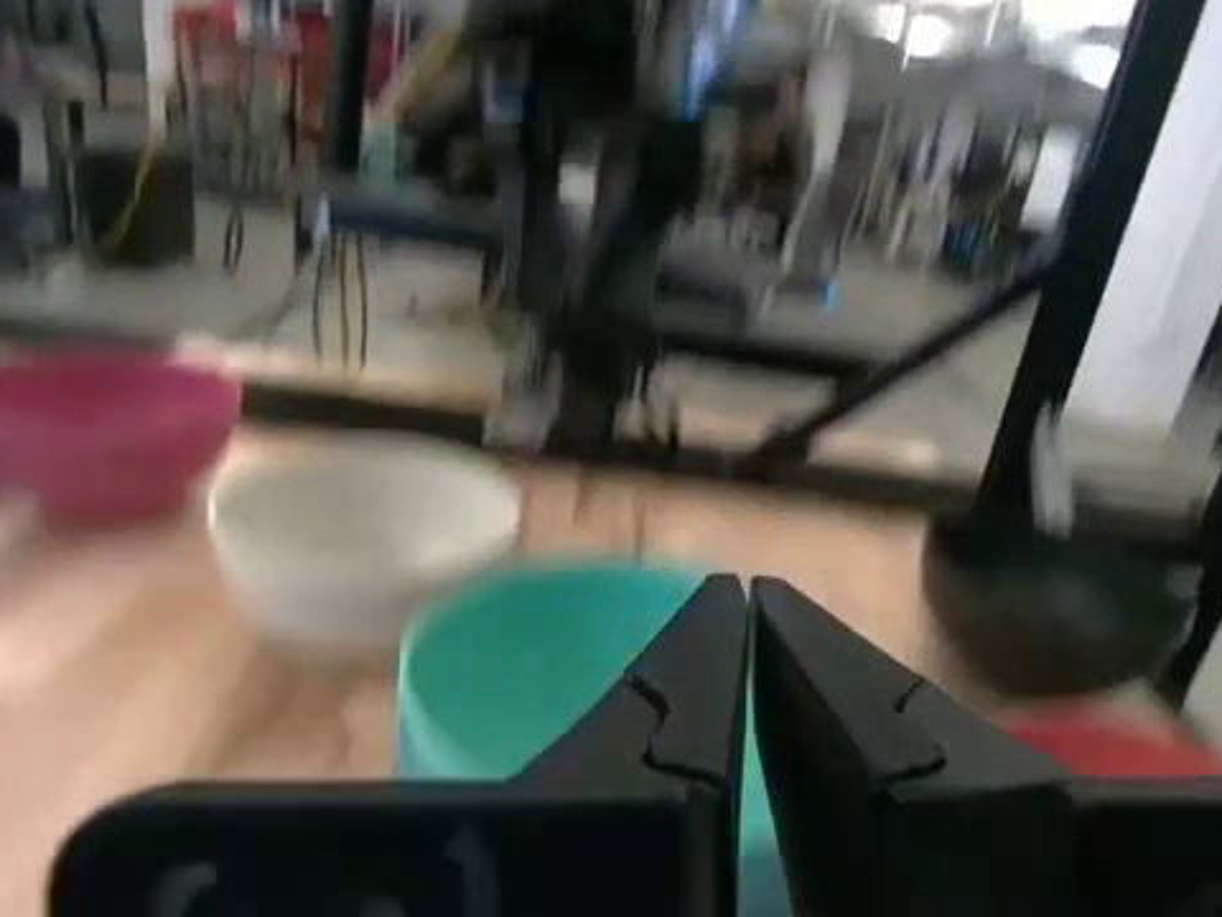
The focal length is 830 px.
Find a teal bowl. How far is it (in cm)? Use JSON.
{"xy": [525, 645], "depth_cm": 27.0}
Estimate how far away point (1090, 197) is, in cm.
61.9
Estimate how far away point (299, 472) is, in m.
0.451
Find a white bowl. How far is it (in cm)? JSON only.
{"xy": [367, 520], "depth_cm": 47.1}
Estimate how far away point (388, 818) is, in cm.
3.5
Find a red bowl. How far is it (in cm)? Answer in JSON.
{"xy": [34, 411], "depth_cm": 50.9}
